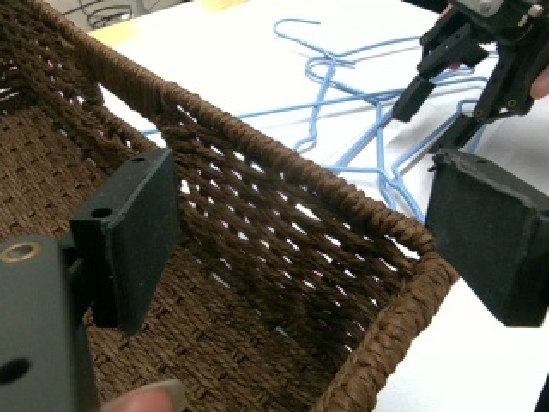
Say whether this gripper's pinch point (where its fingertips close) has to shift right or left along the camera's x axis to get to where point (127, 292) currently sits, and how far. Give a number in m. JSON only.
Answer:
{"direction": "left", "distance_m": 0.037}

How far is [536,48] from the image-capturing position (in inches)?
9.56

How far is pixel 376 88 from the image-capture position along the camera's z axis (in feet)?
1.33

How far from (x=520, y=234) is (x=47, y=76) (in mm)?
321

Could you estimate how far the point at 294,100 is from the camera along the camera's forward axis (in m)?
0.38

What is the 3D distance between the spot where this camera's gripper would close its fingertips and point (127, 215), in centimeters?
4.8

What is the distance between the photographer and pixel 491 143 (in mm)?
350

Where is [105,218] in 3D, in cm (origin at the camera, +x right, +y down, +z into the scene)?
(-3.3, 0.3, 7.4)

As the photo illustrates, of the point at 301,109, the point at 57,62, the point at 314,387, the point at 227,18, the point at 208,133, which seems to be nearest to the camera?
the point at 208,133

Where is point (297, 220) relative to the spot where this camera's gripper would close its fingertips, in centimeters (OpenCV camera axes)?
(0.3, 1.1, 4.7)

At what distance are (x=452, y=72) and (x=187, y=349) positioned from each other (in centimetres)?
42.0

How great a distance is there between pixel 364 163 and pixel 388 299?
20.4cm

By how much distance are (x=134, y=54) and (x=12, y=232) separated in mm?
262

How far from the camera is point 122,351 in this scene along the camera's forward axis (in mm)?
201

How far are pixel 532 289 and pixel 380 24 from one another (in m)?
0.53

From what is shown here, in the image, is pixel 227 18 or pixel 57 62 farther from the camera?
pixel 227 18

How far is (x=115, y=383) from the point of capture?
0.620 ft

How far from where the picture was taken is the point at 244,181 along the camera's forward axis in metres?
0.17

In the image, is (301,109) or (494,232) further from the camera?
(301,109)

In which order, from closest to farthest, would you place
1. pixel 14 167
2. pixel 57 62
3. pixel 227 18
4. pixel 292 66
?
1. pixel 57 62
2. pixel 14 167
3. pixel 292 66
4. pixel 227 18

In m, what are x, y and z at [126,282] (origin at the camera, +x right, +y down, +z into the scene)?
(-0.031, 0.016, 0.078)

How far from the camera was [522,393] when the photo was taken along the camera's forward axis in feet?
0.66

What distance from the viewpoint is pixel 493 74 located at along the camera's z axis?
0.870 feet

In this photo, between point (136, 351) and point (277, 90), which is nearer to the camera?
point (136, 351)

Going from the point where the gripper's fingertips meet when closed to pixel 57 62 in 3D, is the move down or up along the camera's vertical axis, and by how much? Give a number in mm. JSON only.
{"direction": "up", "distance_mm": 94}

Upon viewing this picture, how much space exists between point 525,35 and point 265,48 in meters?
0.28

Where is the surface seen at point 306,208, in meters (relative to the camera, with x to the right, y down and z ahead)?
(0.012, 0.001, 0.147)
